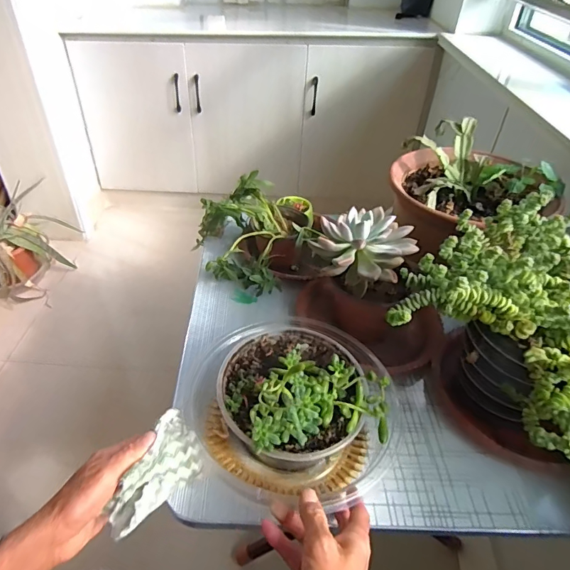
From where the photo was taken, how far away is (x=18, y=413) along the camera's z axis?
108.5 centimetres

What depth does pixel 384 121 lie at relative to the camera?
1554 millimetres

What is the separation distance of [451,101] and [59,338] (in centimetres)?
142.3

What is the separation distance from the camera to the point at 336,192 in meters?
1.732

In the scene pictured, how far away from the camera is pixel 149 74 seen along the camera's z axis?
4.613ft

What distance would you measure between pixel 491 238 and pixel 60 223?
147.9 centimetres

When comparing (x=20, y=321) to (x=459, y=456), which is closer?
(x=459, y=456)

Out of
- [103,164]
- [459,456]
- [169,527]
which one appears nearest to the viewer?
[459,456]

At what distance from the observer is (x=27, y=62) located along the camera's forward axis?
116.0 cm

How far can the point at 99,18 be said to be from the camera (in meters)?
1.436

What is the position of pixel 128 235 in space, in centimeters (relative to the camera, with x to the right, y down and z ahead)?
(-65.6, -21.1, 170.7)

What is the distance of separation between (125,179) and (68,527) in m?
1.573

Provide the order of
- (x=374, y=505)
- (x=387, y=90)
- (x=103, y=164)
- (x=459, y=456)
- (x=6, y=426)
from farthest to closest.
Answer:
(x=103, y=164), (x=387, y=90), (x=6, y=426), (x=459, y=456), (x=374, y=505)

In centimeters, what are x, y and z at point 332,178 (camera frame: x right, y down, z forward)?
(19.0, -43.6, 169.6)

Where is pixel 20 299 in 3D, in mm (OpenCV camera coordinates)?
(-867, 47, 1326)

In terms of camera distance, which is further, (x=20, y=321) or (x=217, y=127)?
(x=217, y=127)

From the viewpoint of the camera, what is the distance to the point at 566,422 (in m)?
0.360

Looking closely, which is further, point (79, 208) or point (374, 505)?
point (79, 208)

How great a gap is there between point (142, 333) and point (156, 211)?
1.808ft

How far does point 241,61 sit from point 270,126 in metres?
0.249

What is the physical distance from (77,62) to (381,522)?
1620 mm

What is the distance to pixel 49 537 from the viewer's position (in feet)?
1.160

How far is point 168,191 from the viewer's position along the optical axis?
1.741 metres
